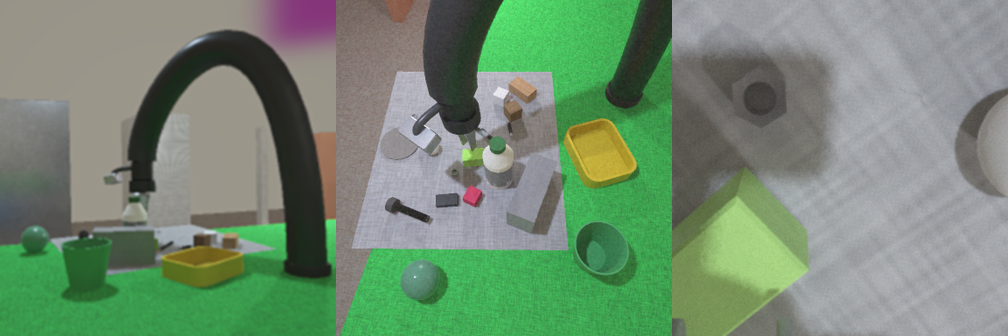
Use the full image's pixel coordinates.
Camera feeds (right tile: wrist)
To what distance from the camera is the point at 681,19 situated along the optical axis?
0.154m

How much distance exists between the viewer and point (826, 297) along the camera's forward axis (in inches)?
7.36

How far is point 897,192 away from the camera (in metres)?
0.177

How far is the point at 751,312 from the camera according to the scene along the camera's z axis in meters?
0.154

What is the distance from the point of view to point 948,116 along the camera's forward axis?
17.0cm
